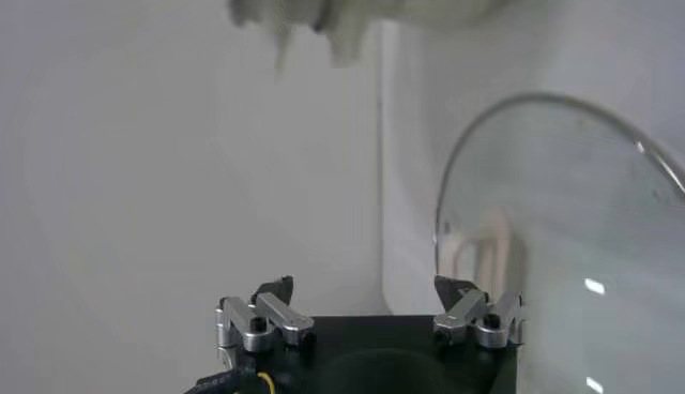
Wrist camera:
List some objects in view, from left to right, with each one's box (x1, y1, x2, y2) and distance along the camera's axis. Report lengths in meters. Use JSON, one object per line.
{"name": "clear glass lid", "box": [436, 94, 685, 394], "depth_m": 0.248}
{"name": "beige plastic hook", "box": [439, 208, 517, 300], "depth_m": 0.326}

